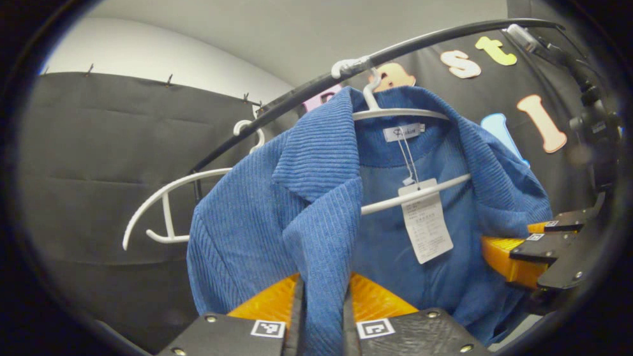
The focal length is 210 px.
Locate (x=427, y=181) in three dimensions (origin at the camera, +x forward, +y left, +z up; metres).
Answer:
(0.181, -0.109, -0.005)

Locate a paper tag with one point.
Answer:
(426, 228)

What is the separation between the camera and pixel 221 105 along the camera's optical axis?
47.63 inches

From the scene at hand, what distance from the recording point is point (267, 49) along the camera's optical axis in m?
2.04

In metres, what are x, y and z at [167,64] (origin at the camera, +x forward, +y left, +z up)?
(1.188, 1.377, 1.138)

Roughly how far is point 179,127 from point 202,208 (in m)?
1.07

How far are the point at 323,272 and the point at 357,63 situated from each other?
240mm

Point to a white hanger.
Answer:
(404, 114)

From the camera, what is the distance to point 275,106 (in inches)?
10.96

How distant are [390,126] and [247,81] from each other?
7.772 feet

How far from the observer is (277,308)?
0.269 ft

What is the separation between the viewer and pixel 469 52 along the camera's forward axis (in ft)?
1.95

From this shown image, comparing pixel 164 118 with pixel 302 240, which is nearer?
pixel 302 240

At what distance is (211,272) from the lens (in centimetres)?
13.0

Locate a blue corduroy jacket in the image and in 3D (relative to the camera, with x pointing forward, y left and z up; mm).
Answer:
[270,215], at (145, 34, -31)

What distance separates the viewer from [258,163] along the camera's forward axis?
0.16 m

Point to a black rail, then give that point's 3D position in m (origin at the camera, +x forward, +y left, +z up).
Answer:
[455, 35], at (0.136, -0.162, 0.185)

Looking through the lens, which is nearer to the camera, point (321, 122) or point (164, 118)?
point (321, 122)

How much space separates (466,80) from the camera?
633mm

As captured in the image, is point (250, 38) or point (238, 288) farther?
point (250, 38)

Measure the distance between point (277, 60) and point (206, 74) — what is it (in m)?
1.13
